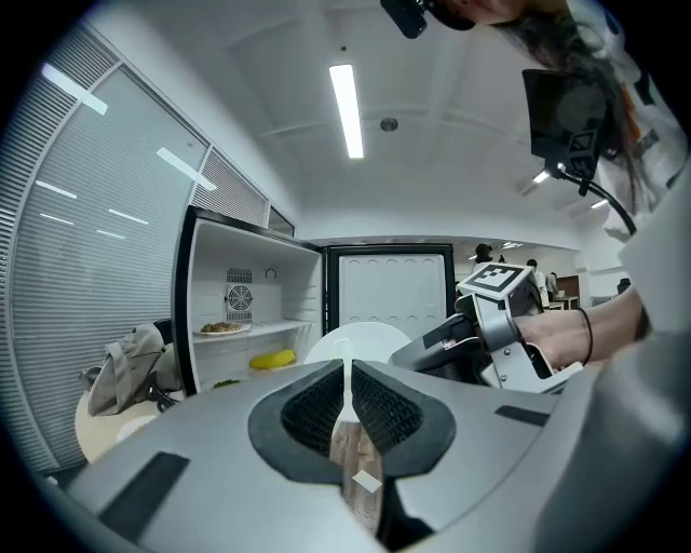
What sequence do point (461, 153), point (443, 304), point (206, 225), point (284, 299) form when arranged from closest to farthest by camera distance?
1. point (206, 225)
2. point (443, 304)
3. point (284, 299)
4. point (461, 153)

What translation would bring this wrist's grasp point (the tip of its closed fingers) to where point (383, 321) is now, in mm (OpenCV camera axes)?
(105, 84, 379)

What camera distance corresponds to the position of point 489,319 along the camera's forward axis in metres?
0.109

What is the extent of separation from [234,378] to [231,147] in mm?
2163

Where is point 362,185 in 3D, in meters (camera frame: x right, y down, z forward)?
(0.296, -1.812, 2.955)

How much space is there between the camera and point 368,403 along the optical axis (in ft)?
0.275

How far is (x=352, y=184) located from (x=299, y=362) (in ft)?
10.755

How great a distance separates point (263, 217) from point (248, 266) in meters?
1.868

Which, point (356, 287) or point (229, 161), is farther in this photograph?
point (229, 161)

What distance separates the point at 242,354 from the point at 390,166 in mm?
3678

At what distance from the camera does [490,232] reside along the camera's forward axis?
2486mm

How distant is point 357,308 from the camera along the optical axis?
50.2cm

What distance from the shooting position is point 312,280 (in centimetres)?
54.7

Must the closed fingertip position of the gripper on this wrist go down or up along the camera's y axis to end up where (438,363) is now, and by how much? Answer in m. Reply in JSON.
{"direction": "down", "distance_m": 0.032}

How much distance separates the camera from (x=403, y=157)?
2565 millimetres

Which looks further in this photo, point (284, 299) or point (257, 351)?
point (284, 299)

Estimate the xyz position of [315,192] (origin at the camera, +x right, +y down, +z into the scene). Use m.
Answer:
(-0.648, -1.745, 3.118)

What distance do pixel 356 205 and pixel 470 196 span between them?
2.294 metres

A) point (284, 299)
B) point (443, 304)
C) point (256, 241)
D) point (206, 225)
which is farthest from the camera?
point (284, 299)

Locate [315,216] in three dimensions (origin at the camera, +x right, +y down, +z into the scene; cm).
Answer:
(-62.2, -120.3, 309.1)

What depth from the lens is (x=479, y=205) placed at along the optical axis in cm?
254.9

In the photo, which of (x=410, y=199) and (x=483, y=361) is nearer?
(x=483, y=361)

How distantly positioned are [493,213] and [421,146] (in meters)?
1.938

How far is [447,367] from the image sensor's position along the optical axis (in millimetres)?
137

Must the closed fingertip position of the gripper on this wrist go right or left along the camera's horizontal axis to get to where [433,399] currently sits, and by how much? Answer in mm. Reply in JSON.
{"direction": "right", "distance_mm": 29}

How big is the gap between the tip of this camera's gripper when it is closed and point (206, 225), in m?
0.356

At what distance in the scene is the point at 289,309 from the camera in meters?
0.598
